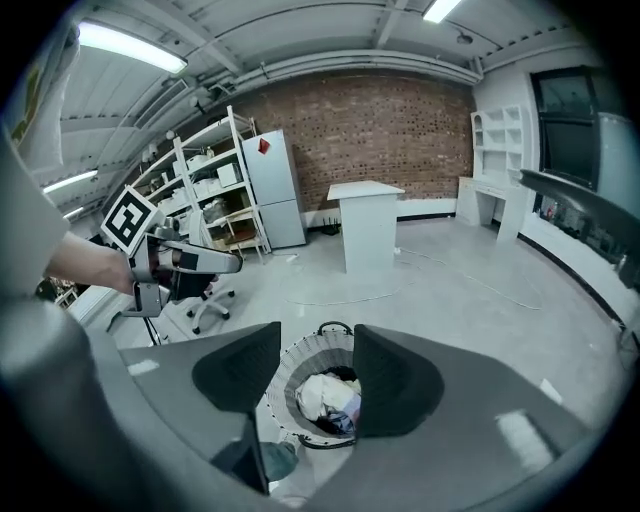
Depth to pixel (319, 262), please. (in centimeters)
Roughly 168.4 cm.
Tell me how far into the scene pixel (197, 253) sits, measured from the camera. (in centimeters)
Roughly 15.3 cm.
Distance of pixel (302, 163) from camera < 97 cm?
Nope.
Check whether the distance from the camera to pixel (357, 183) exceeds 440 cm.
Nope.
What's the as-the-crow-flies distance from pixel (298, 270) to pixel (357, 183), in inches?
Roughly 53.4 in.
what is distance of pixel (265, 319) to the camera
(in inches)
Roughly 42.6 in.
